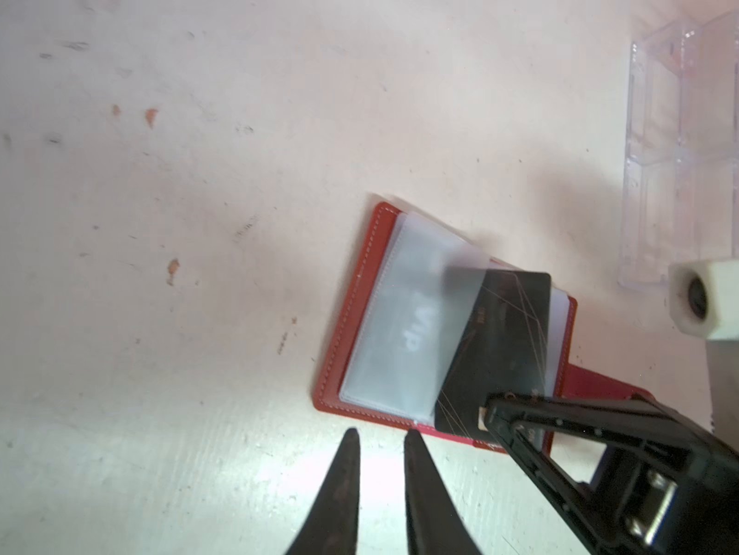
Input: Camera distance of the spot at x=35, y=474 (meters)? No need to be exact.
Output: 0.12 m
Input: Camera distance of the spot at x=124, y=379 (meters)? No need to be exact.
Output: 0.13 m
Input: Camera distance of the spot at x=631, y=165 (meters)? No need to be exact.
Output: 0.24 m
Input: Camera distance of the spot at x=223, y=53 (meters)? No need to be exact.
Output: 0.15 m
